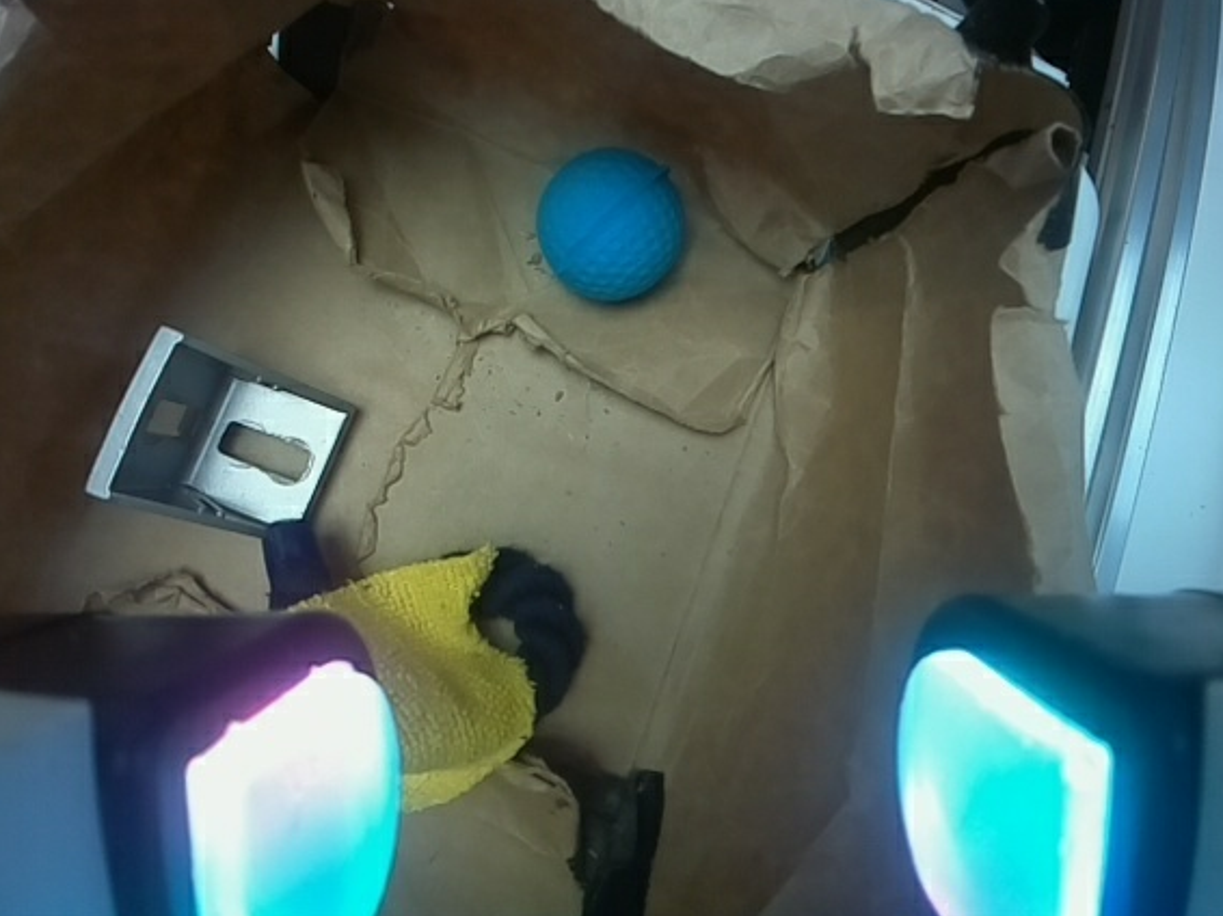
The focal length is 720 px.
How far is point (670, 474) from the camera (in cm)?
21.2
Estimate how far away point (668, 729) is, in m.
0.20
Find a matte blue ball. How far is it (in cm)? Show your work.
Position in the image: (608, 208)
Opposite edges: (611, 150), (611, 301)
Span in the image = 301 - 150 = 151 px
Physical span ≈ 4.1 cm
Depth = focal length · physical span / span in the image = 720 · 4.1 / 151 = 19.5 cm
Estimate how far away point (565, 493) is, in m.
0.21
